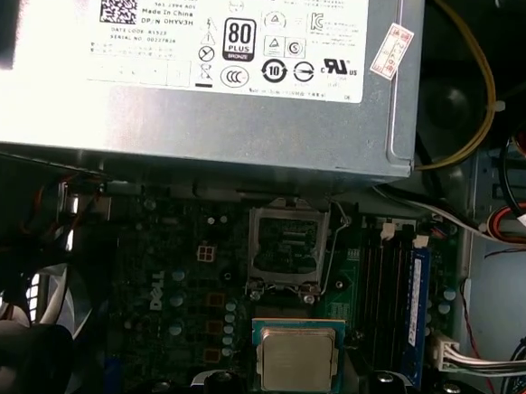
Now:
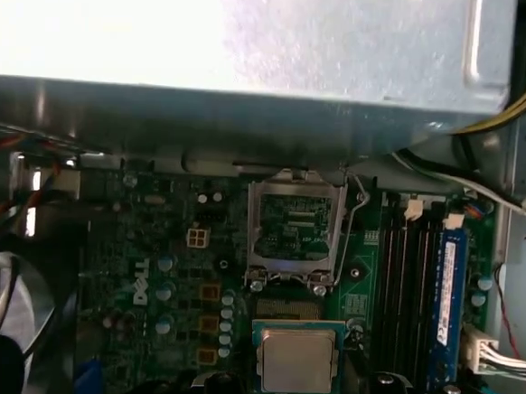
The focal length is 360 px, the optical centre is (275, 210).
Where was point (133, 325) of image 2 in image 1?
[149, 328]
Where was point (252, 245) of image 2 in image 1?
[252, 260]
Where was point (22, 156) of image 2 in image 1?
[66, 185]
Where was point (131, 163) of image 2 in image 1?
[150, 189]
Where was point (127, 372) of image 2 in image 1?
[143, 369]
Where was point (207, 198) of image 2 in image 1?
[215, 220]
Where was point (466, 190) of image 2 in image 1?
[433, 215]
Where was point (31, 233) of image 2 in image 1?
[69, 248]
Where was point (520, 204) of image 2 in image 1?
[477, 227]
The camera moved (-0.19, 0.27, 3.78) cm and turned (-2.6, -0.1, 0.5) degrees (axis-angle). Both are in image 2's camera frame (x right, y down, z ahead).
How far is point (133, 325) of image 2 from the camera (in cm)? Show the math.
In image 1: (149, 328)
Lens distortion: small
Without the rotation = (149, 328) rotated by (2.6, 0.1, -0.5) degrees = (152, 311)
Parallax in x = 152 - 133 = 19 px
Pixels from centre = 152 - 275 = -123 px
Depth = (focal length × move right - pixels from centre × move ahead) / parallax = (360 × (-0.19) - (-123) × 3.78) / 19 = (-68.4 - (-464.94)) / 19 = 396.54 / 19 = 20.9 cm
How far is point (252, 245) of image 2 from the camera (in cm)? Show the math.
In image 1: (252, 260)
Lens distortion: small
Without the rotation = (252, 260) rotated by (2.6, 0.1, -0.5) degrees = (253, 244)
Parallax in x = 253 - 252 = 1 px, too small to triangulate
Depth ≈ 20.0 cm
